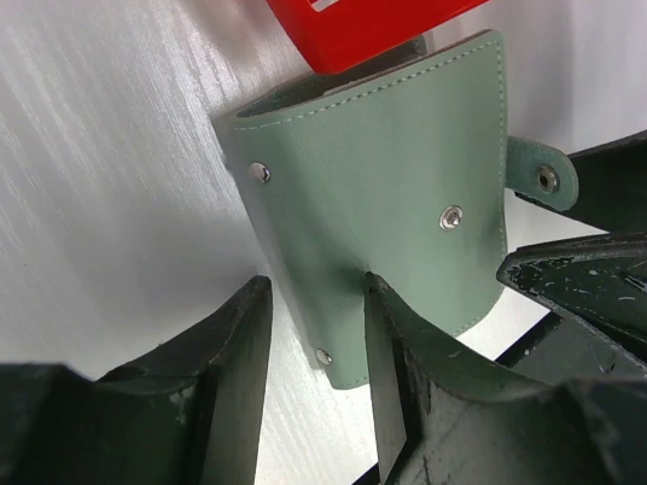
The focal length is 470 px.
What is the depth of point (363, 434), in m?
0.200
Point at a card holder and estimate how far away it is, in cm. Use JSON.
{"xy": [392, 167], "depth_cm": 13.5}
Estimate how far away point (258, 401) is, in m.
0.117
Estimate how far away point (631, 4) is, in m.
0.218
